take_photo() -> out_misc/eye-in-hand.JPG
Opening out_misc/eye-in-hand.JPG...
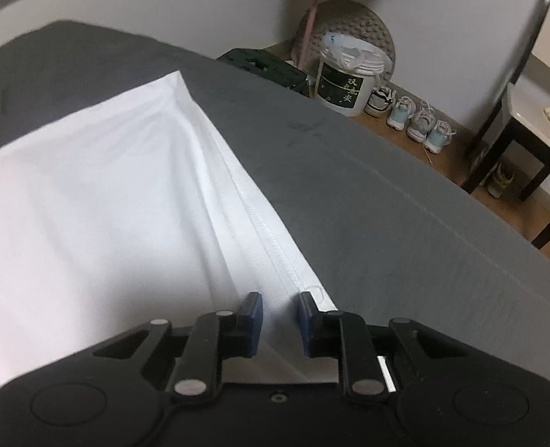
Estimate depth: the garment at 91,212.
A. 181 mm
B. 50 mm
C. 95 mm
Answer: A
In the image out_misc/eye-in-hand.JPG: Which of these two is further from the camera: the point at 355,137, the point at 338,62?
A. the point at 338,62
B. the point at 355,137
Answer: A
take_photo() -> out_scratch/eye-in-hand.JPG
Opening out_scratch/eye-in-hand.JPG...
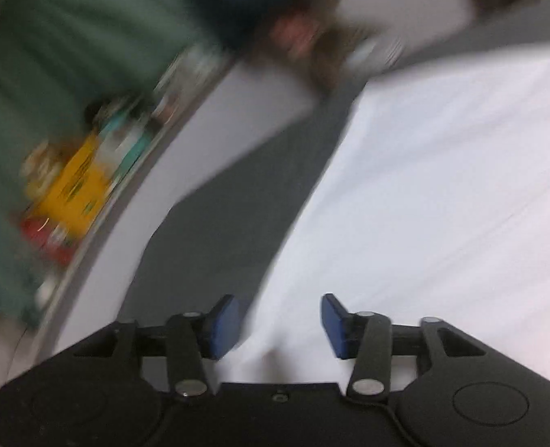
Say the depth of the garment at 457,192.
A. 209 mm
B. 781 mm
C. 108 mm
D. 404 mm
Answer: A
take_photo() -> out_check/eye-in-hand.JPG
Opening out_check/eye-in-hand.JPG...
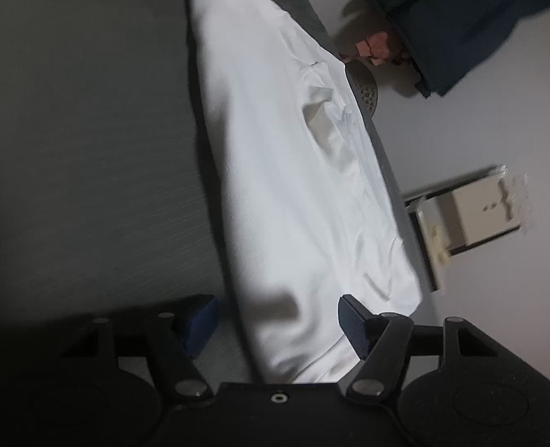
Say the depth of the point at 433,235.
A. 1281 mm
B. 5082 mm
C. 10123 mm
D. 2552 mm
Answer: A
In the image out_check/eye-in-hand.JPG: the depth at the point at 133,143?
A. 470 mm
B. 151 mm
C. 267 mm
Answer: B
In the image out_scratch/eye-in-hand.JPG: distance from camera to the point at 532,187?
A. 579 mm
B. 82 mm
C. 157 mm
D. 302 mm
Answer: C
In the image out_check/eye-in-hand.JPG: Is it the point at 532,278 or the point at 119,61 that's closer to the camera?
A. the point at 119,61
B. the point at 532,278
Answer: A
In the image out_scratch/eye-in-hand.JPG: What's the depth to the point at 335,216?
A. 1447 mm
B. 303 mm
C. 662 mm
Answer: B
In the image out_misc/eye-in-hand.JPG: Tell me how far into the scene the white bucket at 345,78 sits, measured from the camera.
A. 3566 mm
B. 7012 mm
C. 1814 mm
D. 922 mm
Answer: D
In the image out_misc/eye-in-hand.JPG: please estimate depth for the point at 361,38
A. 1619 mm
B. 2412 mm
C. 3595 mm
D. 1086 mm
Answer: D
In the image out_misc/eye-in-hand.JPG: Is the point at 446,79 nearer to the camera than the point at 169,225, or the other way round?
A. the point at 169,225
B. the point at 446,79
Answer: A
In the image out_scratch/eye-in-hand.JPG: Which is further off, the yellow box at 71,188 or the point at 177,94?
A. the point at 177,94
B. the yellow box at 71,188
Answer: A
